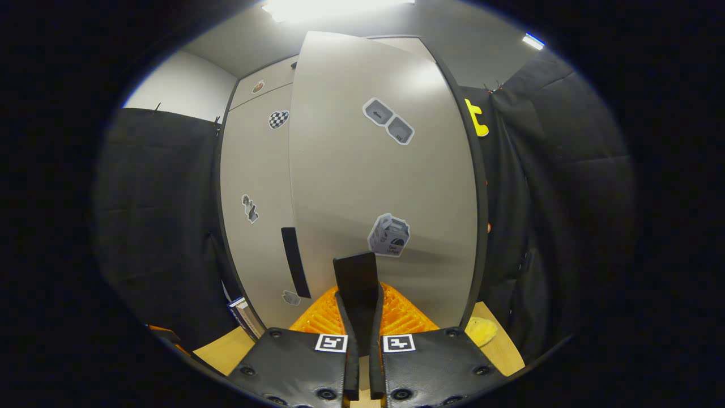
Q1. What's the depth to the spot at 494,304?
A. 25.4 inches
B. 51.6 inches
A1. A

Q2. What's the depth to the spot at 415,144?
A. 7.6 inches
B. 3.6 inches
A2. A

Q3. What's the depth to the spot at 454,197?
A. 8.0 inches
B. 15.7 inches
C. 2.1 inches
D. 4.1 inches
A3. A

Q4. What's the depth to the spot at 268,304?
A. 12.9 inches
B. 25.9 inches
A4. A

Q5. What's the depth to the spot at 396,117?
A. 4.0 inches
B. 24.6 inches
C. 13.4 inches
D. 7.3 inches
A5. D

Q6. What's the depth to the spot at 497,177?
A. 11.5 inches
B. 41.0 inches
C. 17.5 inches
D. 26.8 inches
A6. D

